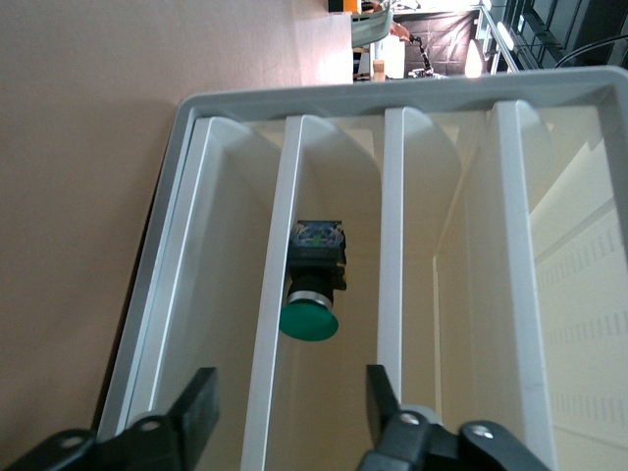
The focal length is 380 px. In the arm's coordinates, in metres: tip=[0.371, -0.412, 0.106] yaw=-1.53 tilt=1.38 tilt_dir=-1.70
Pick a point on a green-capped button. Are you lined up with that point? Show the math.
Green-capped button: pixel (311, 293)
Where the gripper would land if lowered straight down: (74, 359)
Error right in the picture ≈ 0.063 m
Error up in the picture ≈ 0.015 m
Picture right, in the arm's axes = (cos(yaw), sin(yaw)) = (cos(-1.53), sin(-1.53)) = (0.041, -0.999)
Picture up, in the arm's axes = (-sin(yaw), cos(yaw)) = (0.999, 0.041)
Move = error right × picture right + error up × picture up = 0.063 × (0.041, -0.999) + 0.015 × (0.999, 0.041) = (0.018, -0.062) m
New position = tip + move = (0.371, -0.412) + (0.018, -0.062) = (0.389, -0.474) m
Length of the move = √(0.018² + (-0.062)²) = 0.065 m
Lined up (within 0.02 m)? 0.065 ≥ 0.02, so no
